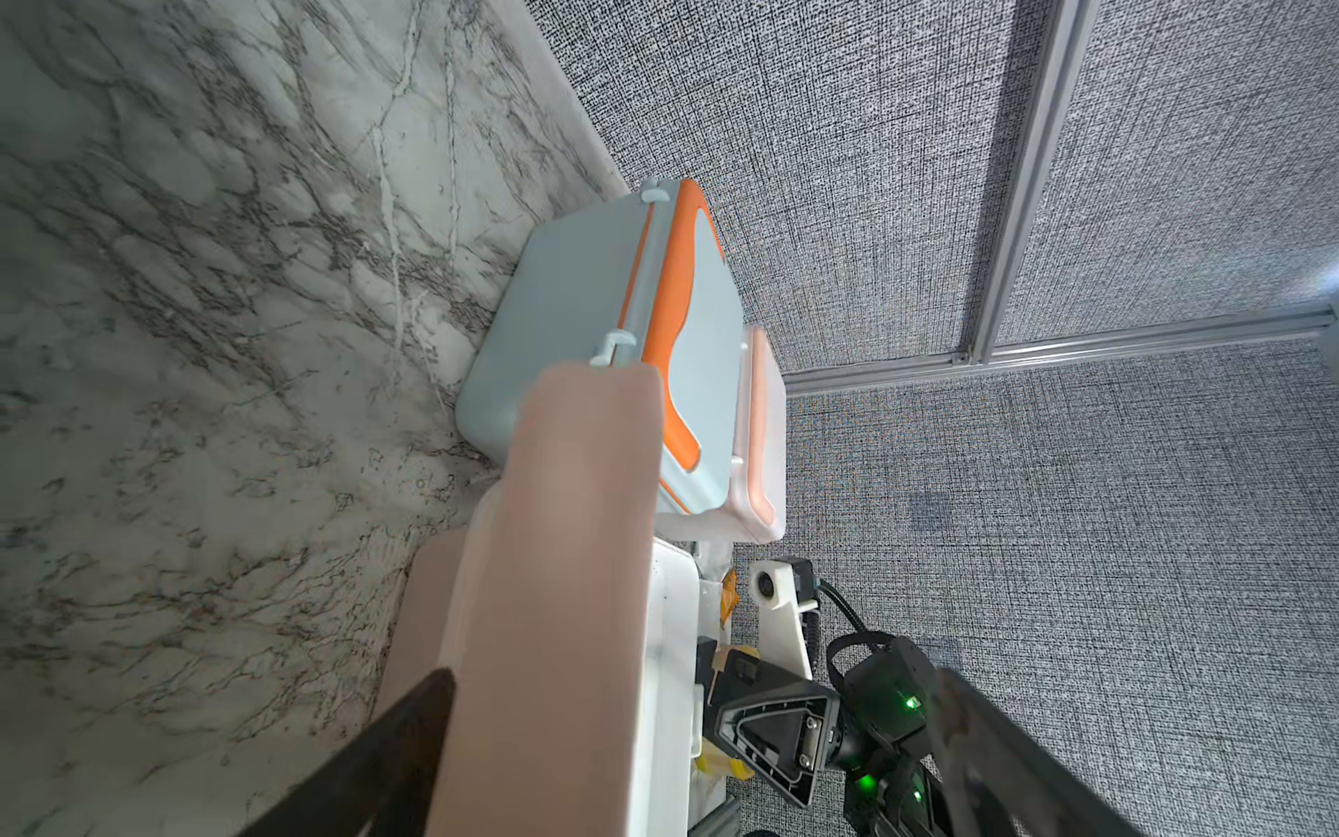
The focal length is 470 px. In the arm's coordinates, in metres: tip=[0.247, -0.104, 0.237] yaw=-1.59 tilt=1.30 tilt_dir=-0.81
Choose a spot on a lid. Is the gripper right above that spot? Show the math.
Lid: pixel (694, 326)
Spot straight below the gripper: (127, 639)
Gap right in the image ≈ 0.181 m
Gap up in the image ≈ 0.176 m
Image right, in the arm's axes = (cos(yaw), sin(yaw)) = (cos(-1.59), sin(-1.59)) = (-0.019, -1.000)
Image up, in the arm's axes = (-sin(yaw), cos(yaw)) = (1.000, -0.019)
Move = gap right × image right + gap up × image up = 0.181 × (-0.019, -1.000) + 0.176 × (1.000, -0.019) = (0.173, -0.184) m
New position = tip + move = (0.247, -0.104) + (0.173, -0.184) = (0.420, -0.288) m
Length of the move = √(0.173² + (-0.184)²) = 0.253 m
Lined up (within 0.02 m)? 0.253 ≥ 0.02, so no
